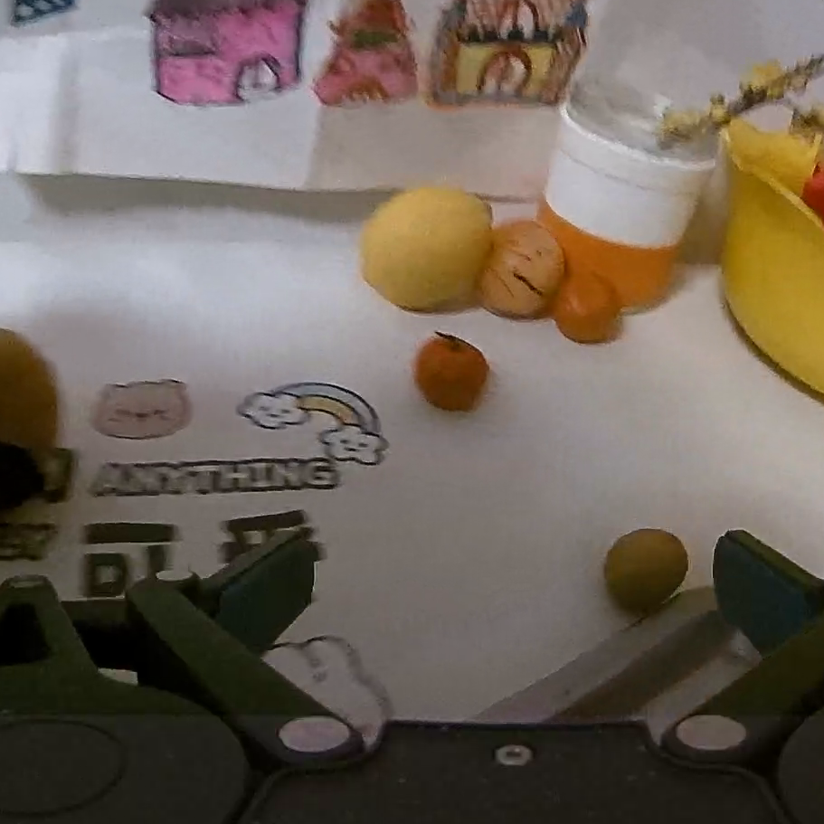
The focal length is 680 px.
I'm about to grab the jar at (624, 192). How wide is it?
(A) 0.16 metres
(B) 0.07 metres
(C) 0.03 metres
(D) 0.02 metres
=> B
What width must the gripper clear to close on the yellow fruit at (428, 244)?
(A) 0.06 metres
(B) 0.03 metres
(C) 0.04 metres
(D) 0.09 metres
=> A
Need depth of the jar at (624, 192) from the camera.
(A) 0.30 metres
(B) 0.47 metres
=> A
For this image, determine the depth of the yellow fruit at (428, 244).
(A) 0.20 metres
(B) 0.13 metres
(C) 0.29 metres
(D) 0.09 metres
=> C
